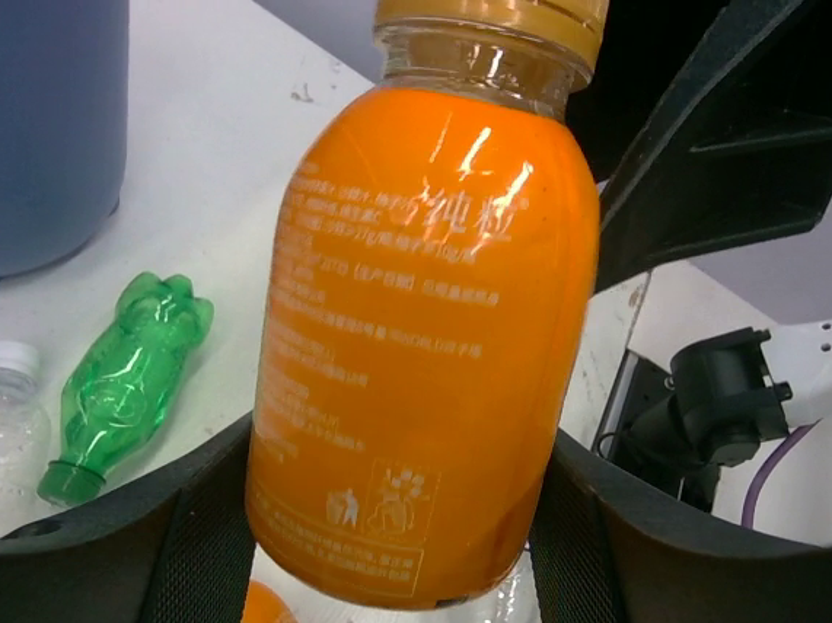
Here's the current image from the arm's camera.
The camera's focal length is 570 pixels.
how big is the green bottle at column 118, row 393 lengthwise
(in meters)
0.162
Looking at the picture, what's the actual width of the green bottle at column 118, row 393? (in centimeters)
5.9
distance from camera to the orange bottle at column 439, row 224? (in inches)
3.3
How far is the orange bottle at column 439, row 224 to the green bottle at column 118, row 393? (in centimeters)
31.9
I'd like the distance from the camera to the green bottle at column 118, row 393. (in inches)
13.4
